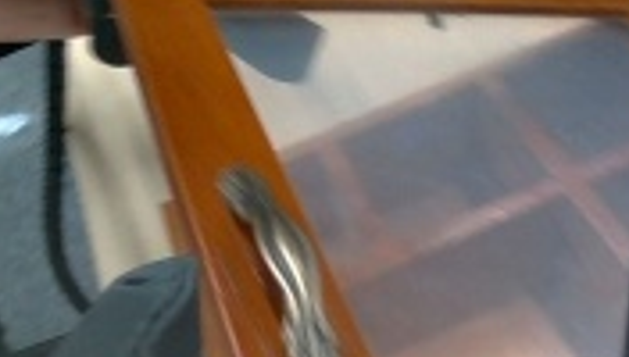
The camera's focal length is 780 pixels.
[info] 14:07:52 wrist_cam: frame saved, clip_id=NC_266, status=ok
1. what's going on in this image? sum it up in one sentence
a blurry close-up of an orange-brown wooden frame with a wavy silver metal handle, next to a glass-like panel, with dark gripper-like parts at the left edge.
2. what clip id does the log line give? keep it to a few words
NC_266
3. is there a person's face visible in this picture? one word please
no
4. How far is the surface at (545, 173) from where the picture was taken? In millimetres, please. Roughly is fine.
About 203 mm
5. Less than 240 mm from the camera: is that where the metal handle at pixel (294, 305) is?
Yes
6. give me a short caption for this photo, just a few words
wavy metal handle on a wooden frame
